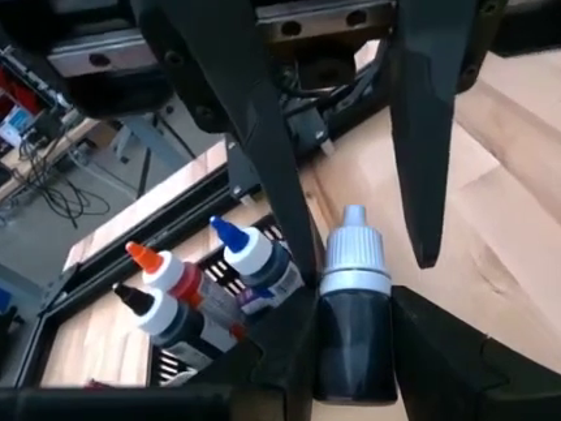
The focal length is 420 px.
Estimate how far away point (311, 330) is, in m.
0.089
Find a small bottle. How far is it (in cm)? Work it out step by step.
Location: (357, 379)
Opposite edges: (319, 304), (389, 304)
Size in the image = 389 - 319 = 70 px
True size ~ 1.6 cm
Depth = focal length * true size / size in the image = 420 * 1.6 / 70 = 9.6 cm
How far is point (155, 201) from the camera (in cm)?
60.4
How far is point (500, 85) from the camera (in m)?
0.379
